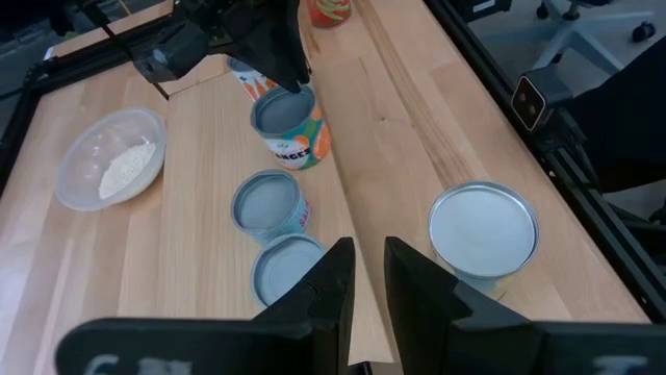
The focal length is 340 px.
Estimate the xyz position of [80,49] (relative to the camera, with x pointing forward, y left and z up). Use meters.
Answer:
(0.682, 0.524, 0.290)

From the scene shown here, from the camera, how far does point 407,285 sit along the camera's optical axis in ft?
0.258

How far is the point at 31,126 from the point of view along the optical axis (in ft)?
1.982

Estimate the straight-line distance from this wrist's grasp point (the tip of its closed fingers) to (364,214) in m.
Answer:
0.241

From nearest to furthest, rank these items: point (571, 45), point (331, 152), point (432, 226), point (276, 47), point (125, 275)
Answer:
point (432, 226) < point (276, 47) < point (331, 152) < point (125, 275) < point (571, 45)

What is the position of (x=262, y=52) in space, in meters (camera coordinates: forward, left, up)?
(0.260, 0.057, 0.107)

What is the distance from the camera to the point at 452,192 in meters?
0.236

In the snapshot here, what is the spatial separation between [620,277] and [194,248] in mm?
376

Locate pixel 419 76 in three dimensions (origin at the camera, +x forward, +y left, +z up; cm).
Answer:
(43.1, -10.7, 14.7)

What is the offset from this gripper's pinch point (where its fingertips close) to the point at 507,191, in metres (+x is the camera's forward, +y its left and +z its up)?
(0.119, -0.107, 0.019)

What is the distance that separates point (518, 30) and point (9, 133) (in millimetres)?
1776

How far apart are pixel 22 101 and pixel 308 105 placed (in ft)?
2.137

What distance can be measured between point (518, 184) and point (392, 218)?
0.127 meters

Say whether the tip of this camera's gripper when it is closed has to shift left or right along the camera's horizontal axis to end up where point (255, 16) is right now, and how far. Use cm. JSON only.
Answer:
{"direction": "left", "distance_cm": 6.9}

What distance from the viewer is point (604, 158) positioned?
534 mm

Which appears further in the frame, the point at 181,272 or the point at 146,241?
the point at 146,241

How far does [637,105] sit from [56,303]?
84.2 cm

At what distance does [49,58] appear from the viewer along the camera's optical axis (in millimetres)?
688

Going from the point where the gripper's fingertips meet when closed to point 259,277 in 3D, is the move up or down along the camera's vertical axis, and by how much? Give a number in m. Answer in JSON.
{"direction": "down", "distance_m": 0.049}

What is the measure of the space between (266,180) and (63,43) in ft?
2.434

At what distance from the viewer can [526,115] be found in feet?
1.093

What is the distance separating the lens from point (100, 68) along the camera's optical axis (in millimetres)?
643

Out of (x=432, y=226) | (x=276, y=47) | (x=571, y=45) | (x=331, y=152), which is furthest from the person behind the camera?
(x=571, y=45)

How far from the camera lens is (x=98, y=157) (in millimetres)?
465

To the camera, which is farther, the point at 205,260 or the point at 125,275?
the point at 125,275

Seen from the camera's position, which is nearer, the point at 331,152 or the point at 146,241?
the point at 331,152

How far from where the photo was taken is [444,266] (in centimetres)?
24.2
